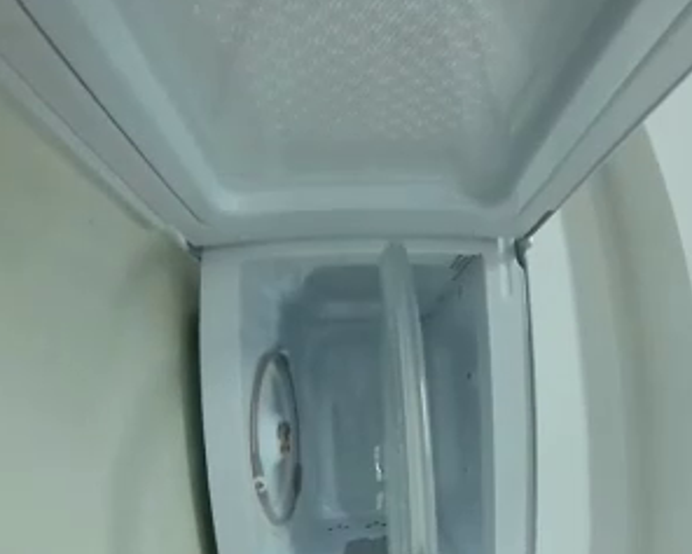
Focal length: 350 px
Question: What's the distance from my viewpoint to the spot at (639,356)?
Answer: 58.2 cm.

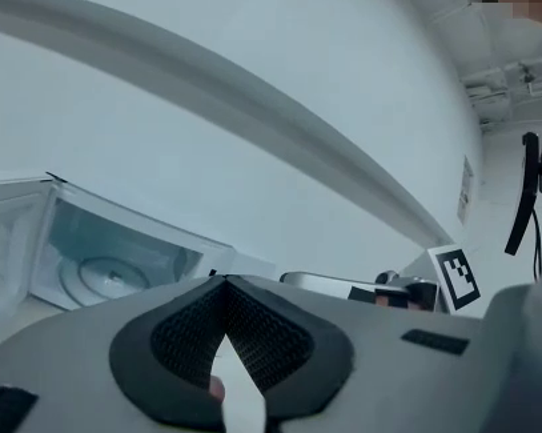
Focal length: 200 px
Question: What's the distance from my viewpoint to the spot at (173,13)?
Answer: 37.0 cm.

